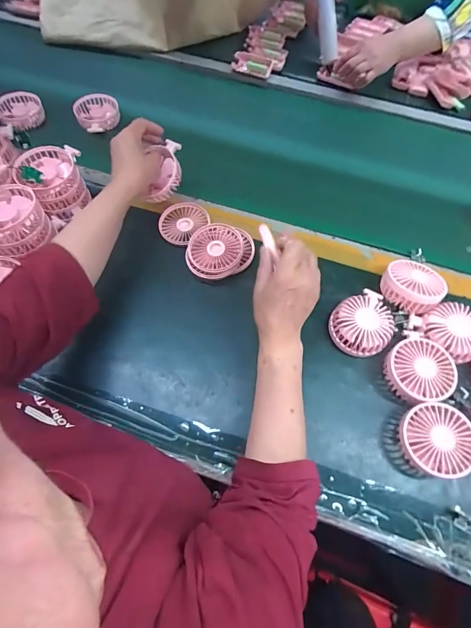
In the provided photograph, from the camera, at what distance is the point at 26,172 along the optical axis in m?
0.524

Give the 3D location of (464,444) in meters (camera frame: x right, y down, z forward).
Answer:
(0.287, 0.163, 0.426)

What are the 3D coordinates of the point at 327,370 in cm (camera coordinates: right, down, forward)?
(14.0, 8.6, 51.6)

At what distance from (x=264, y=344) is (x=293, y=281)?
0.083m

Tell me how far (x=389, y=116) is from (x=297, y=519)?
84.0cm

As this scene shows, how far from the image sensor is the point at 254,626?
195 mm

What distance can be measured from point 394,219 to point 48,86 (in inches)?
33.96

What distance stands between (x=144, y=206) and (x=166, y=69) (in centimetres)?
51.2

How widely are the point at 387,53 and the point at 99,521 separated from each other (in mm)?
997

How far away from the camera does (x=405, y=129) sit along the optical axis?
29.98 inches

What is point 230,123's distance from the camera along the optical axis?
77.1 cm

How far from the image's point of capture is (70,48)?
0.912 meters

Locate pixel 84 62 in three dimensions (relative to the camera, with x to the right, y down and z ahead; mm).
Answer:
(-409, -684, 923)

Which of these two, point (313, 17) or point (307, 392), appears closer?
point (307, 392)

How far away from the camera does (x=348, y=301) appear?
50.9 centimetres

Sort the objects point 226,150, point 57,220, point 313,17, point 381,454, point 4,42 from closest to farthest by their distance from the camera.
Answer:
point 381,454
point 57,220
point 226,150
point 313,17
point 4,42

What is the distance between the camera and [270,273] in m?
0.412

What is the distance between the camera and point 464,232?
2.237ft

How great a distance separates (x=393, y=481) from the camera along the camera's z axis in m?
0.444

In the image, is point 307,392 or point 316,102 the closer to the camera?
point 307,392

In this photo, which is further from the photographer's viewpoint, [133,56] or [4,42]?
[4,42]

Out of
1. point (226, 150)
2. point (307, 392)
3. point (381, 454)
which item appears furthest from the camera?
point (226, 150)

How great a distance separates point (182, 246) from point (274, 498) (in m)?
0.412
